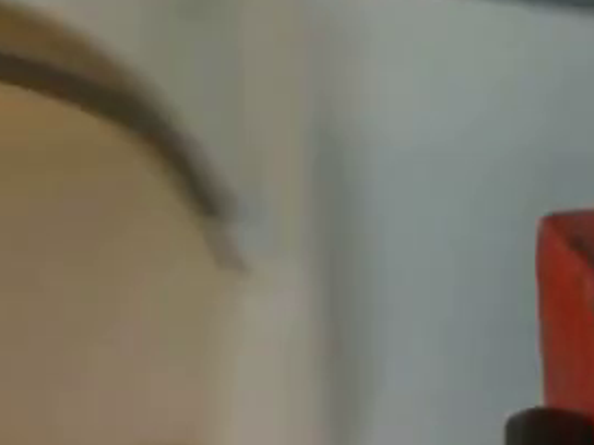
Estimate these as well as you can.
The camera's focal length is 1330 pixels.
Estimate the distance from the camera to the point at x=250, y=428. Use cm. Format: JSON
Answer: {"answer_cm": 32}
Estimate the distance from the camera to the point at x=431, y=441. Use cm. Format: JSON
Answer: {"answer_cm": 46}
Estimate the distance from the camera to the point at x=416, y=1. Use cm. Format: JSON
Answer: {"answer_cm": 54}
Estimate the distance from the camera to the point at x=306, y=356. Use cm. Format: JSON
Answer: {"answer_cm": 33}
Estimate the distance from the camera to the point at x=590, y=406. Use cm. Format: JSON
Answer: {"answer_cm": 11}
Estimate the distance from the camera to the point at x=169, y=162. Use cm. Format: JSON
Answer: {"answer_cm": 30}
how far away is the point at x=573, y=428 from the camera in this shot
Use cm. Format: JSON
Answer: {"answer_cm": 11}
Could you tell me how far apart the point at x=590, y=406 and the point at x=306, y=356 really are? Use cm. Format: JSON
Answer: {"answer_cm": 22}
